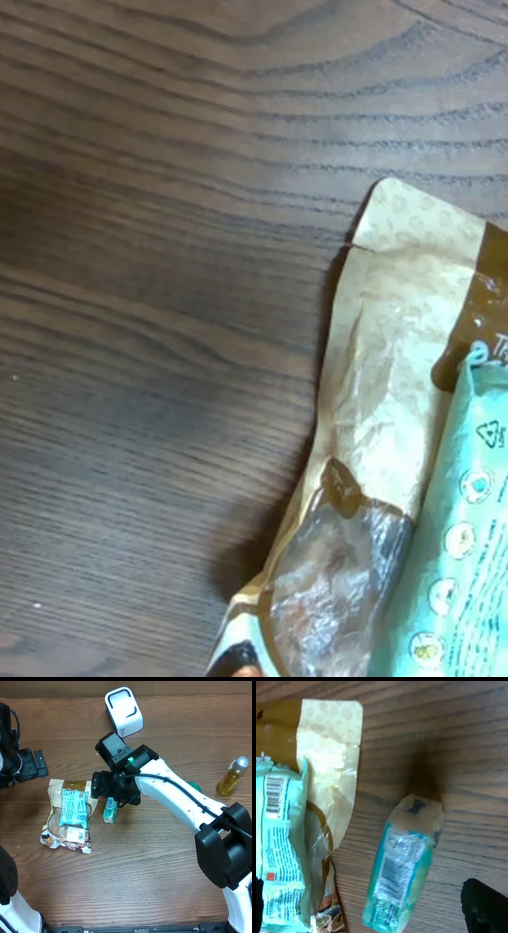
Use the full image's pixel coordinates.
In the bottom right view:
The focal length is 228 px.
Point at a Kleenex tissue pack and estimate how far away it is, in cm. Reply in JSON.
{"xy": [401, 864], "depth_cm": 11.0}
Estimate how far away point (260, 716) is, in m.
0.167
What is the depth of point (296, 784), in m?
0.149
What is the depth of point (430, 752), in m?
0.140
